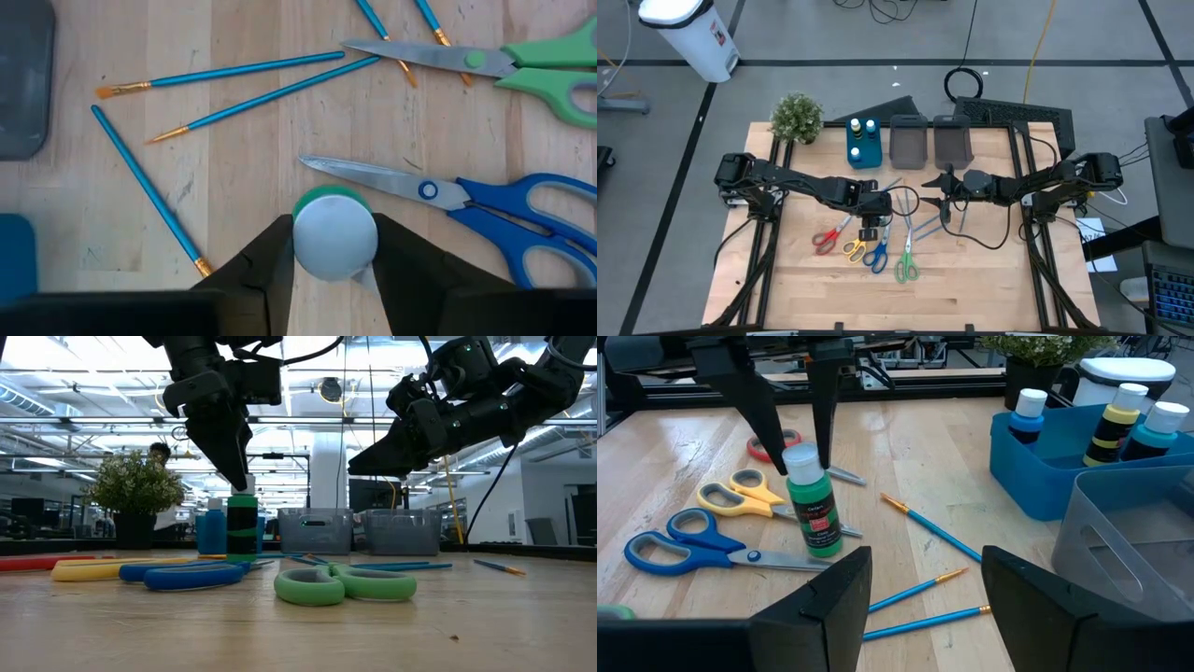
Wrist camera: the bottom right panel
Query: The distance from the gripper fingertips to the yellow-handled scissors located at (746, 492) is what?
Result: Approximately 27.9 cm
